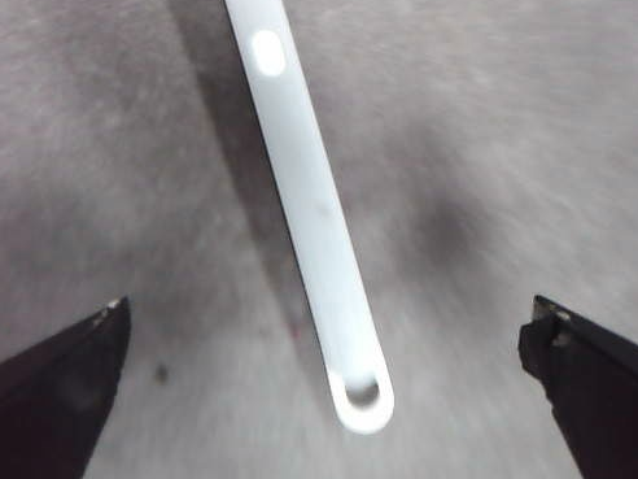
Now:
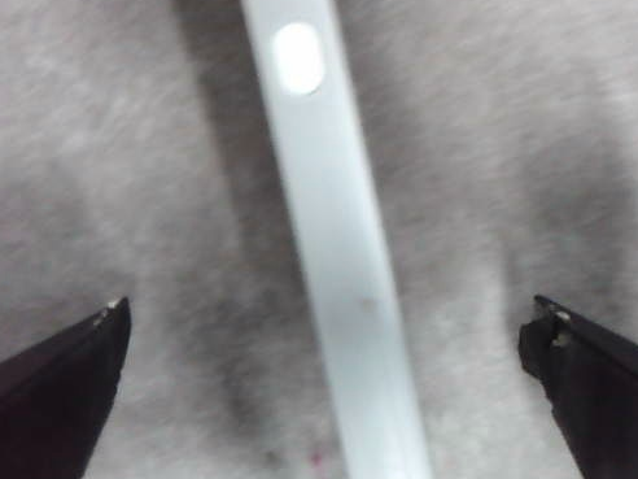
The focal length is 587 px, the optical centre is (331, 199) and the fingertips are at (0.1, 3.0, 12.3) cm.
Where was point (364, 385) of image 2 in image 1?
[326, 273]
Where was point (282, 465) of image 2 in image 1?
[271, 338]
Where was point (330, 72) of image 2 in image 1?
[289, 63]
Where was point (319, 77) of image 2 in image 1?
[282, 66]
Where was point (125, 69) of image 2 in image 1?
[144, 72]
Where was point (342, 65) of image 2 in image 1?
[297, 60]
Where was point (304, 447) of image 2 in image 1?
[285, 325]
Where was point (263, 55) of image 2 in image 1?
[245, 51]
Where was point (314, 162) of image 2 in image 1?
[281, 124]
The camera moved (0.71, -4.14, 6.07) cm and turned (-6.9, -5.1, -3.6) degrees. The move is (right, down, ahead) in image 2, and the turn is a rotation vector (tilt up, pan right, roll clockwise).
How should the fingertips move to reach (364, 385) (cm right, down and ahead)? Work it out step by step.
In image 1: (326, 273)
Lens distortion: small
With the camera's turn undone = (326, 273) rotated by (6.9, 5.1, 3.6) degrees = (376, 203)
Disparity in y = 203 - 385 = -182 px
Pixels from centre = 203 - 199 = 4 px
Depth = (focal length · move down - pixels from centre · move ahead) / disparity = (587 · (-4.14) - 4 · 6.07) / (-182) = (-2430.18 - 24.28) / (-182) = -2454.46 / (-182) = 13.5 cm
Right of the camera = (x - centre x) · depth / focal length = (364 - 331) · 13.5 / 587 = 0.8 cm
Down from the camera = (y - centre y) · depth / focal length = (385 - 199) · 13.5 / 587 = 4.3 cm
From the fingertips = (right, down, depth) - fingertips = (0.8, 4.3, 13.5) - (0.1, 3.0, 12.3) = (0.7, 1.3, 1.2) cm
Is that point where the fingertips would close? maybe
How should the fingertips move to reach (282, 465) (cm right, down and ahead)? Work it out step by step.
In image 1: (271, 338)
Lens distortion: small
With the camera's turn undone = (271, 338) rotated by (6.9, 5.1, 3.6) degrees = (318, 262)
Disparity in y = 262 - 465 = -203 px
Pixels from centre = 262 - 199 = 63 px
Depth = (focal length · move down - pixels from centre · move ahead) / disparity = (587 · (-4.14) - 63 · 6.07) / (-203) = (-2430.18 - 382.41) / (-203) = -2812.59 / (-203) = 13.9 cm
Right of the camera = (x - centre x) · depth / focal length = (282 - 331) · 13.9 / 587 = -1.2 cm
Down from the camera = (y - centre y) · depth / focal length = (465 - 199) · 13.9 / 587 = 6.3 cm
From the fingertips = (right, down, depth) - fingertips = (-1.2, 6.3, 13.9) - (0.1, 3.0, 12.3) = (-1.3, 3.3, 1.6) cm
Is that point where the fingertips would close? no
